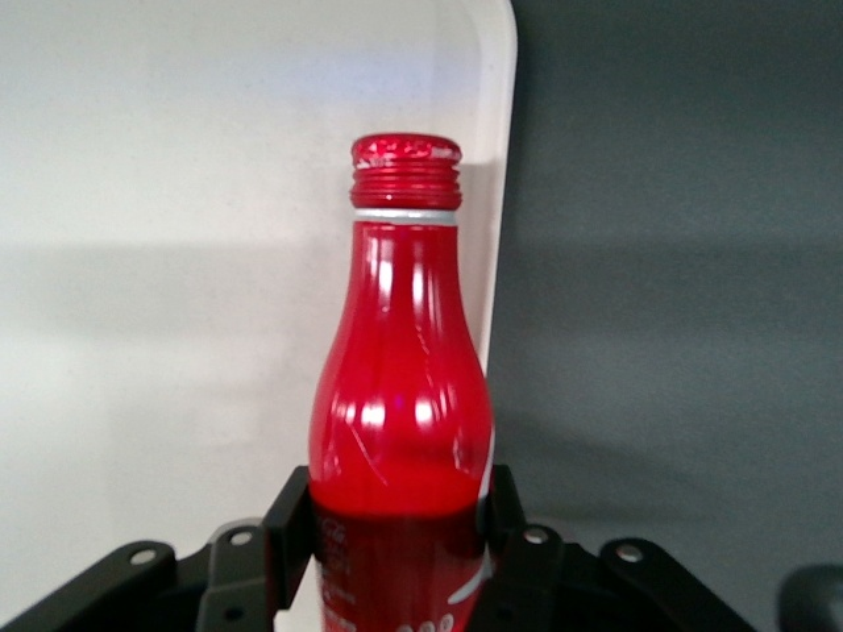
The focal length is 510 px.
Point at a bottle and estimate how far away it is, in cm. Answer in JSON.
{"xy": [402, 428], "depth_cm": 11.8}
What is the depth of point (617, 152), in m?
0.17
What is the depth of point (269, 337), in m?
0.18
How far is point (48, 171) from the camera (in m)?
0.17
